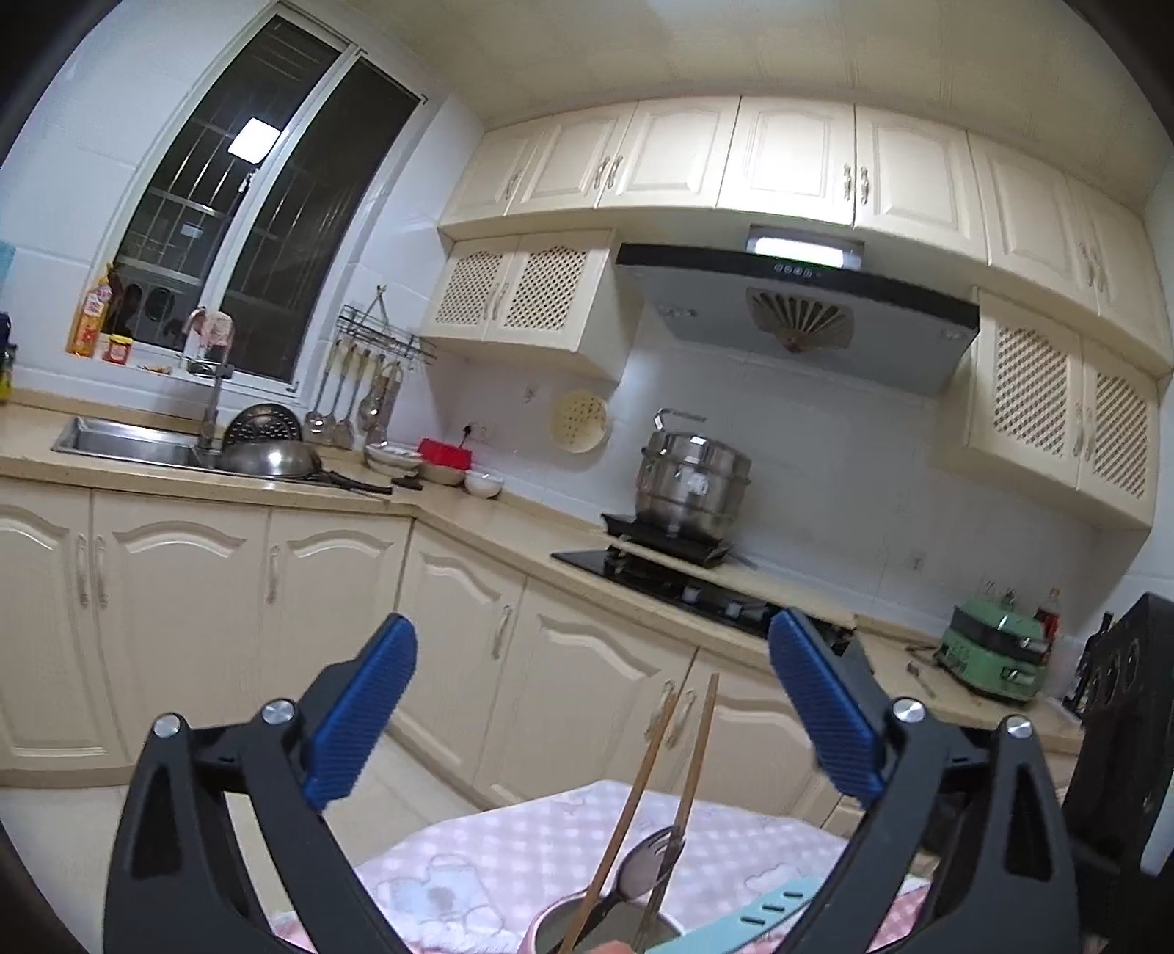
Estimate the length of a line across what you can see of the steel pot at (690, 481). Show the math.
Real span ≈ 27.2 cm
Opposite edges: (642, 459), (743, 496)
Span in the image = √((743 − 642)² + (496 − 459)²) = 108 px
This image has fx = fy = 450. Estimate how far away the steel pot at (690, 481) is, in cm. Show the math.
Distance from the camera = focal length × real span / span in the image = 450 × 27.2 / 108 = 113.3 cm
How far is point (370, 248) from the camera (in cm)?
132.2
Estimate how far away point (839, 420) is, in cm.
121.8
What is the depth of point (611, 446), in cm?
156.3
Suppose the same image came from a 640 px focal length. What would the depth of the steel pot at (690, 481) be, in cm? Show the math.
Distance from the camera = focal length × real span / span in the image = 640 × 27.2 / 108 = 161.2 cm
